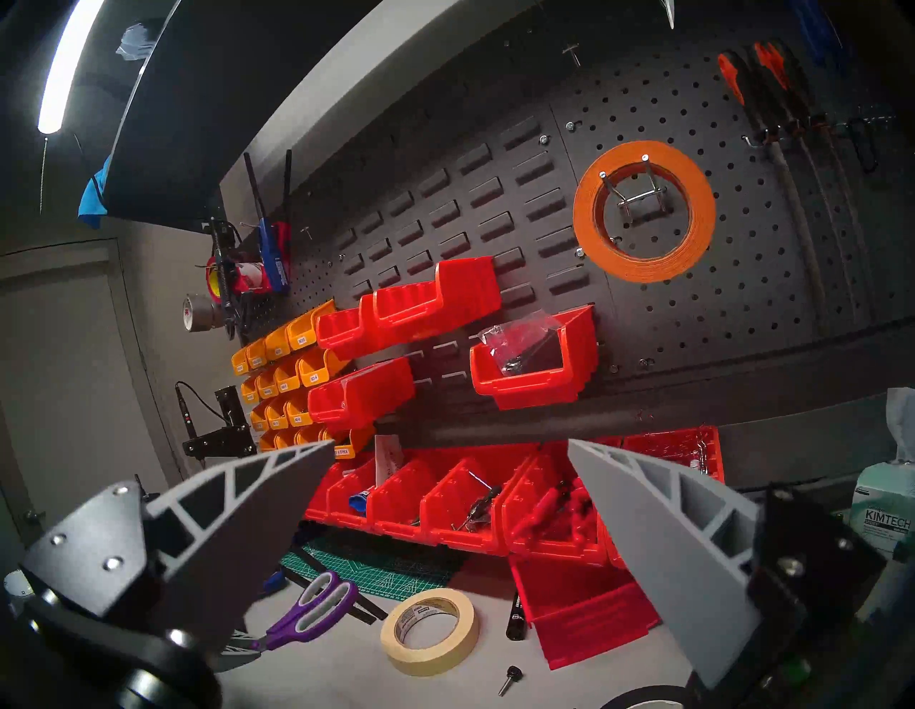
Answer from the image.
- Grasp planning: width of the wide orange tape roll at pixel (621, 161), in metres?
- 0.114 m
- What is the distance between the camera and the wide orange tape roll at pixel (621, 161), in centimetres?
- 26.3 cm
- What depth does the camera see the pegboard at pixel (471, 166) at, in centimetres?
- 47.4 cm
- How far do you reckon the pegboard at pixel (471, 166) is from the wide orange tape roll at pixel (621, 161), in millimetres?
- 260 mm
